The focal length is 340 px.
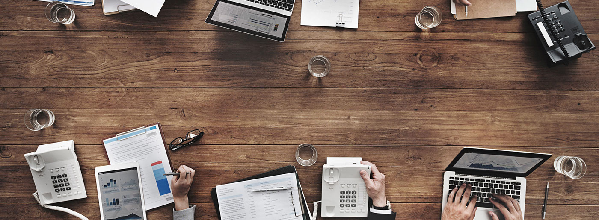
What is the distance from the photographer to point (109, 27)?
179 cm

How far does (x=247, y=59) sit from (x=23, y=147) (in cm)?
126

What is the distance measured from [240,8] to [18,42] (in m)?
1.19

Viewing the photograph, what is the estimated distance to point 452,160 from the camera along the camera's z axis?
1.76 metres

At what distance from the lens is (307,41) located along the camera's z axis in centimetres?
179

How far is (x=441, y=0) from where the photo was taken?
1807 mm

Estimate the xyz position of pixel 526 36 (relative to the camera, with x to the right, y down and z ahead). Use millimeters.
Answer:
(1205, -392, 1807)

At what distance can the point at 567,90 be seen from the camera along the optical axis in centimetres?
180

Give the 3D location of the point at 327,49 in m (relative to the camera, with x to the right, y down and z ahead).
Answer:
(0.15, -0.32, 1.79)

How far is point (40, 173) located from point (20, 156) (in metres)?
0.17

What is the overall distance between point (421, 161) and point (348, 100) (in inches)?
19.9

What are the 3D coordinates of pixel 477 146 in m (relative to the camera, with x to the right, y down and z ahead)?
(0.93, 0.19, 1.79)

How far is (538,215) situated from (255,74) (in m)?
1.67

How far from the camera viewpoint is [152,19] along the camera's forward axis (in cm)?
180

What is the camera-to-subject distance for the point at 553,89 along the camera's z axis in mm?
1802

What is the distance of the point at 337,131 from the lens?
5.87 ft

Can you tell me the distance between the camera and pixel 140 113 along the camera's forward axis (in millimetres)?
1782

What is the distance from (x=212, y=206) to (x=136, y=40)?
965 millimetres
